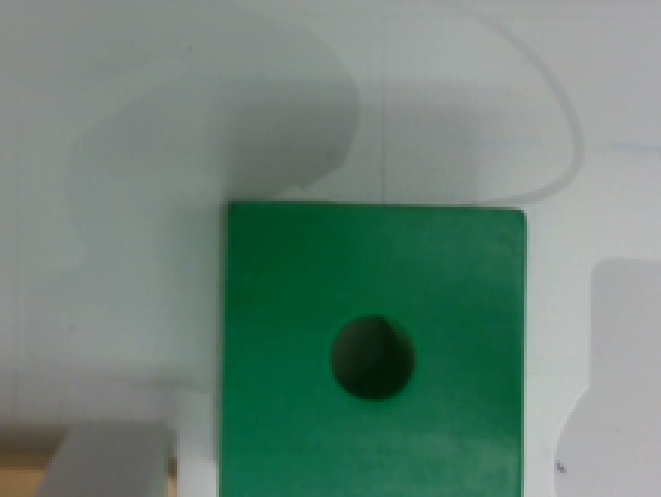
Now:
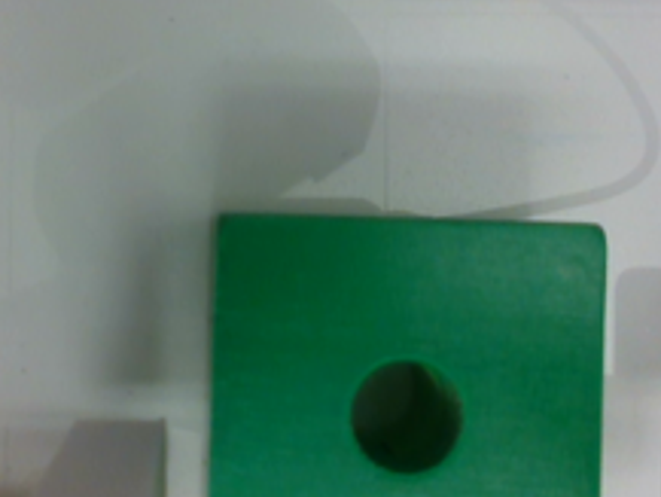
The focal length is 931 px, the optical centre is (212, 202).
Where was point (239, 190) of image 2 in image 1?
[244, 184]
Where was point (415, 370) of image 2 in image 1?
[381, 323]
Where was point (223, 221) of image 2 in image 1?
[232, 207]
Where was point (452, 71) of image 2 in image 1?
[416, 89]
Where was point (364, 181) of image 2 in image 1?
[344, 177]
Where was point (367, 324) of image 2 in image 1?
[343, 287]
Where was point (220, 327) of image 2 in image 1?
[230, 289]
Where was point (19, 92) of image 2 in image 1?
[68, 106]
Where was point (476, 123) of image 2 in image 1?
[435, 131]
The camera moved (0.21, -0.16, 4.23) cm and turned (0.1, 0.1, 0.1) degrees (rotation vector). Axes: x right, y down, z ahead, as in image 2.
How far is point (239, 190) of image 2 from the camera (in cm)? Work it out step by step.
Same point in image 1: (244, 184)
Lens distortion: small
Corrected for the turn = (244, 184) rotated by (-0.1, -0.1, -0.1) degrees = (242, 186)
Parallax in y = 186 − 190 = -4 px, too small to triangulate
Depth by eye ≈ 17.3 cm
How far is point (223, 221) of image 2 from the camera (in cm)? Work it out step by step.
Same point in image 1: (232, 207)
Lens distortion: small
Corrected for the turn = (232, 207) rotated by (-0.1, -0.1, -0.1) degrees = (230, 209)
Parallax in y = 209 − 221 = -12 px
Pixels from centre = 209 − 202 = 7 px
Depth = (focal length × move down − pixels from centre × move ahead) / parallax = (931 × (-0.16) − 7 × 4.23) / (-12) = (-148.96 − 29.61) / (-12) = -178.57 / (-12) = 14.9 cm
